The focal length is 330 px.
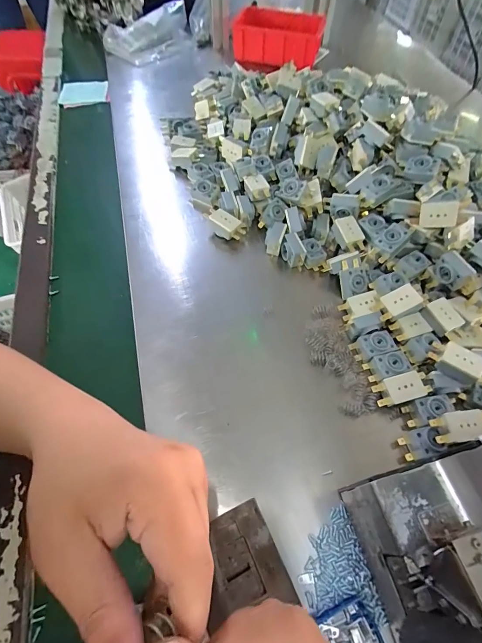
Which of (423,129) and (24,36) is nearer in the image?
(423,129)

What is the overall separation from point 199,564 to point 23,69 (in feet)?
7.33

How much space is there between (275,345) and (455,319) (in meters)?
0.20

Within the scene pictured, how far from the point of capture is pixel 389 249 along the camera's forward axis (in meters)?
0.39

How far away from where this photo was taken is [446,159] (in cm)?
41.5

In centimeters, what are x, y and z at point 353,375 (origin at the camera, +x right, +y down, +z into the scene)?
(11.9, 5.7, 34.2)

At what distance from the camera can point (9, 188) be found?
4.214 ft

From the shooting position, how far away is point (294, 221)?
0.44m

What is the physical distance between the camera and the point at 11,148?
51.04 inches

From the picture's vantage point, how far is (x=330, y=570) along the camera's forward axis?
0.25 meters

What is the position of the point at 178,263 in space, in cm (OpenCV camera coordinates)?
(-8.6, -8.0, 46.1)

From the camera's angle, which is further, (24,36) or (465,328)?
(24,36)

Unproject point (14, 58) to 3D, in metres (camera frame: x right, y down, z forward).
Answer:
(-1.081, -1.256, 1.655)

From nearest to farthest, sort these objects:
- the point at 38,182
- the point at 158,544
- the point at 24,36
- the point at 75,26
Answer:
1. the point at 158,544
2. the point at 38,182
3. the point at 75,26
4. the point at 24,36

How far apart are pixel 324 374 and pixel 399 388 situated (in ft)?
0.25

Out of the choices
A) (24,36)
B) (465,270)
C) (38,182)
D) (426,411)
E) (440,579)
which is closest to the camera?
(440,579)

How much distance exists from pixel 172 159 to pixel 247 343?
13.63 inches

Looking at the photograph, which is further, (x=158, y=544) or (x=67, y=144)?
(x=67, y=144)

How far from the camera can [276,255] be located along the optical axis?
445 mm

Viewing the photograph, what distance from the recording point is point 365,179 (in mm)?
419

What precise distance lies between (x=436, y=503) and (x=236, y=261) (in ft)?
1.15

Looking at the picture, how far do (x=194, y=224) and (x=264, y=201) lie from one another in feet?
0.34

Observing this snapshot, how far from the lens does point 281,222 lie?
45.1 centimetres
